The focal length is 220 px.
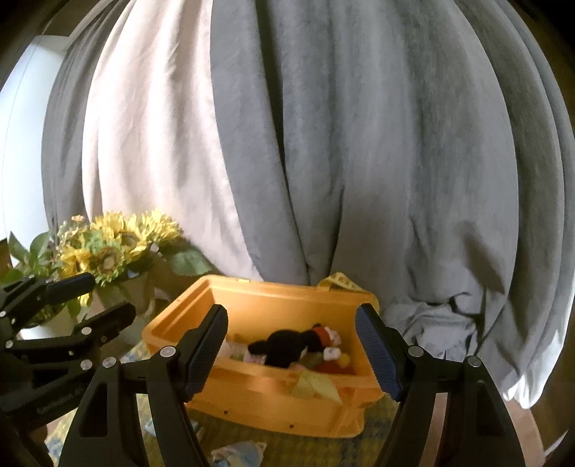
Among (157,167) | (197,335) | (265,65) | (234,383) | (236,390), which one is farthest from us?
(157,167)

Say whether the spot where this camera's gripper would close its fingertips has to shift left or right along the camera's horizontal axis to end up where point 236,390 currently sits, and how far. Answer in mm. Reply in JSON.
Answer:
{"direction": "left", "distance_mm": 66}

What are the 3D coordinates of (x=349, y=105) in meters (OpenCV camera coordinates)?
(0.091, -0.218, 0.282)

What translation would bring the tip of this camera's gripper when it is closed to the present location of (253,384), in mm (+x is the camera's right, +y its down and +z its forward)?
(-39, 105, 66)

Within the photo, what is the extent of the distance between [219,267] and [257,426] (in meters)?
0.331

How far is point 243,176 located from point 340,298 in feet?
0.826

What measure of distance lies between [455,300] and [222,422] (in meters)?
0.456

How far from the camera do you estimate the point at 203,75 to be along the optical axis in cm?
35.1

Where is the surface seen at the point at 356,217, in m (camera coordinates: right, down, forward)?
(0.100, -0.045, 0.325)

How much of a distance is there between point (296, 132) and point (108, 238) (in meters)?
0.340

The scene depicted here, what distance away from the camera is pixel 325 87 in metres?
0.282

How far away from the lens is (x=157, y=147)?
37.2cm

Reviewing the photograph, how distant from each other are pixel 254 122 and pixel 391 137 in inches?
8.00

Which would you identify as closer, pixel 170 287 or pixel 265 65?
pixel 265 65

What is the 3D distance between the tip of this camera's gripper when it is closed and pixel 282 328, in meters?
0.264

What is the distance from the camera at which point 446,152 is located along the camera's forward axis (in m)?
0.248

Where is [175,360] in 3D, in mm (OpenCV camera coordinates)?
(-43, 42, 66)

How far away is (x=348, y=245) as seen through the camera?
1.142 ft

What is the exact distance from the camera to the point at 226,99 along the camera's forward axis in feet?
1.051

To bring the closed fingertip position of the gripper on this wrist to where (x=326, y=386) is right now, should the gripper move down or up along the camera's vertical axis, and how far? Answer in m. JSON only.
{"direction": "down", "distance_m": 0.086}

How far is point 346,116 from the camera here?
0.295 metres

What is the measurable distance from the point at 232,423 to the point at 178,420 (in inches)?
11.17

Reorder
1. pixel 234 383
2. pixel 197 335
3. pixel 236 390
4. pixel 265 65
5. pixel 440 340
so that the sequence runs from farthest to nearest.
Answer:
1. pixel 440 340
2. pixel 265 65
3. pixel 236 390
4. pixel 234 383
5. pixel 197 335

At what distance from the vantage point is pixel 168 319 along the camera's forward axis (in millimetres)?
255

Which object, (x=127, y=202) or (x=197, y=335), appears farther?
(x=127, y=202)

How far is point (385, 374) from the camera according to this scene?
0.227 ft

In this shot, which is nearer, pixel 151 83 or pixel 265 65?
pixel 265 65
